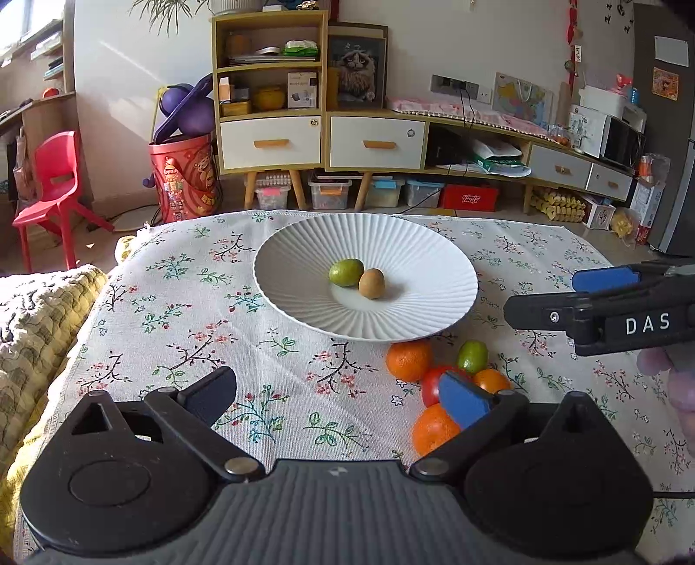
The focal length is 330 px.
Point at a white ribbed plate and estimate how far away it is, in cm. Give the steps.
Location: (430, 277)
Edges: (253, 272), (477, 282)
Apparent size = sqrt((477 - 253)^2 + (282 - 272)^2) = 224 px
Actual size: about 20.0 cm
Distance = focal length * actual size / apparent size = 330 * 20.0 / 224 = 29.5 cm
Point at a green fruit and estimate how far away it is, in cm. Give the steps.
Location: (346, 273)
Edges: (329, 272), (363, 272)
Apparent size = 363 - 329 = 34 px
Actual size: about 3.4 cm
Distance = focal length * actual size / apparent size = 330 * 3.4 / 34 = 33.0 cm
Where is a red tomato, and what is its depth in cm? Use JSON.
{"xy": [430, 381], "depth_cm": 21.2}
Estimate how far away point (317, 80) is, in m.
0.994
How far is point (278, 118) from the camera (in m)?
0.983
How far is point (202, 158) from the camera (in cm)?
105.8
